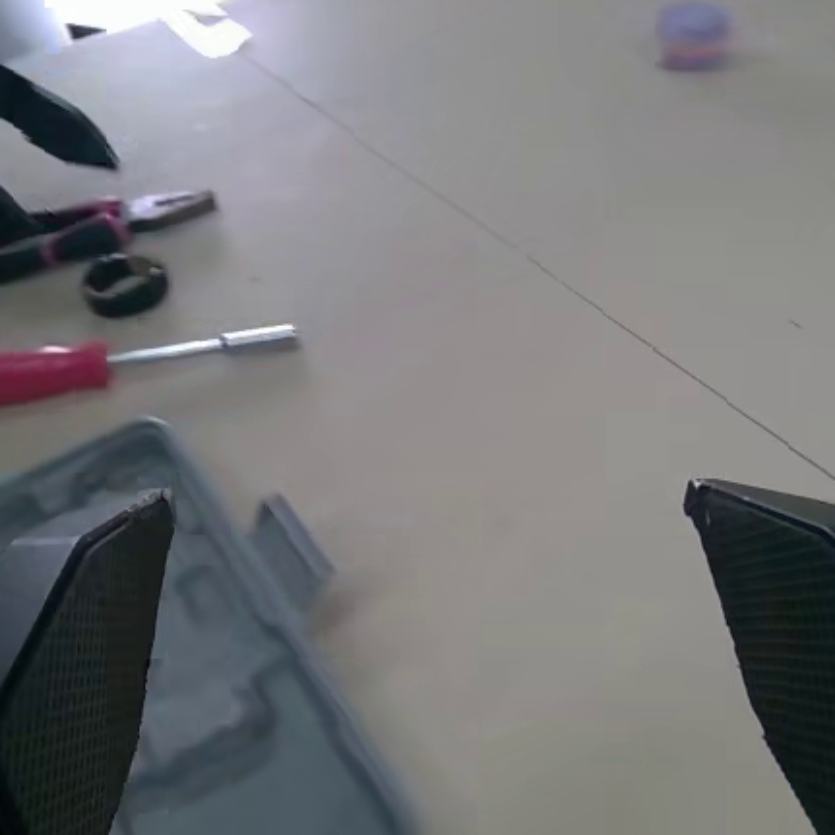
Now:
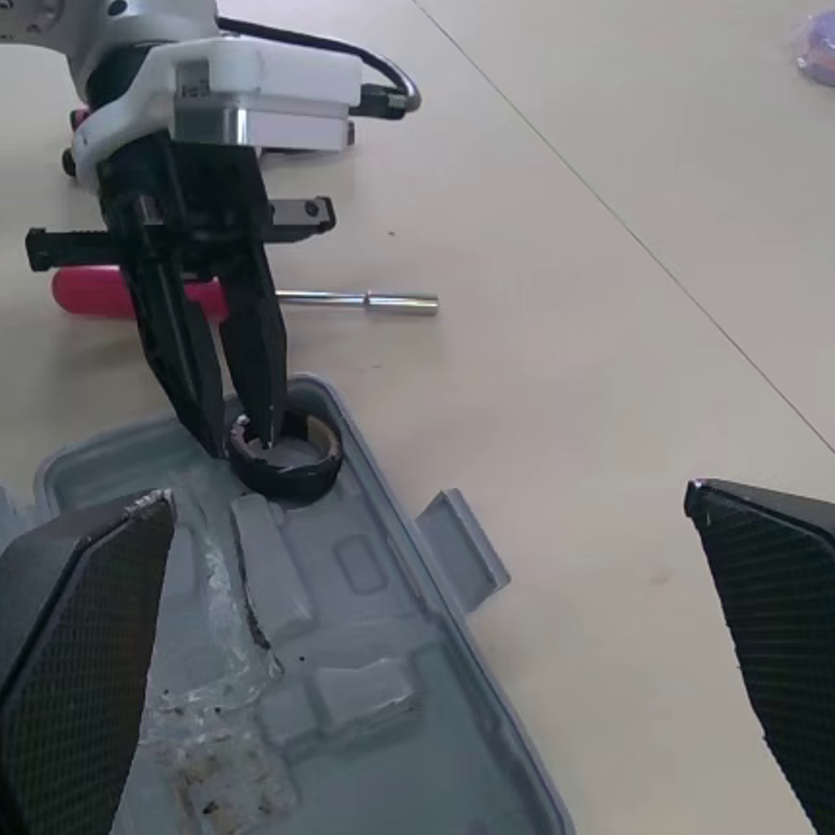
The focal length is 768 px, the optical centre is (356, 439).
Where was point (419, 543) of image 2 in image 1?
[250, 559]
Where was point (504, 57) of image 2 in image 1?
[361, 109]
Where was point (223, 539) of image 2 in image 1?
hidden
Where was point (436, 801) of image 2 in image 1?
[280, 831]
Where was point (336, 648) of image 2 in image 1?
[174, 683]
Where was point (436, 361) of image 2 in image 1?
[292, 386]
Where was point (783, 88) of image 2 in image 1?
[636, 79]
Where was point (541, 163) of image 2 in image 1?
[398, 190]
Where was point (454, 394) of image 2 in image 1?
[309, 413]
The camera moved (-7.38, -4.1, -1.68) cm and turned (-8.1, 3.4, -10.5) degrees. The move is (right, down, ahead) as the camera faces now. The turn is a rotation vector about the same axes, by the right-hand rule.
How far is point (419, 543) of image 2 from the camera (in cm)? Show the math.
Match in image 1: (250, 559)
Lens distortion: small
Without the rotation = (250, 559) rotated by (8.1, -3.4, 10.5) degrees = (194, 425)
Shift in x = 194 - 419 = -225 px
Pixels from centre = 194 - 356 = -162 px
Depth = (focal length · move right - pixels from centre · move ahead) / shift = (768 · (-7.38) - (-162) · (-1.68)) / (-225) = (-5667.84 - 272.16) / (-225) = -5940 / (-225) = 26.4 cm
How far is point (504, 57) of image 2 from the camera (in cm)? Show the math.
Match in image 1: (361, 109)
Lens distortion: small
Without the rotation = (361, 109) rotated by (8.1, -3.4, 10.5) degrees = (389, -25)
Shift in x = 389 - 504 = -115 px
Pixels from centre = 389 - 356 = 33 px
Depth = (focal length · move right - pixels from centre · move ahead) / shift = (768 · (-7.38) - 33 · (-1.68)) / (-115) = (-5667.84 - (-55.44)) / (-115) = -5612.4 / (-115) = 48.8 cm
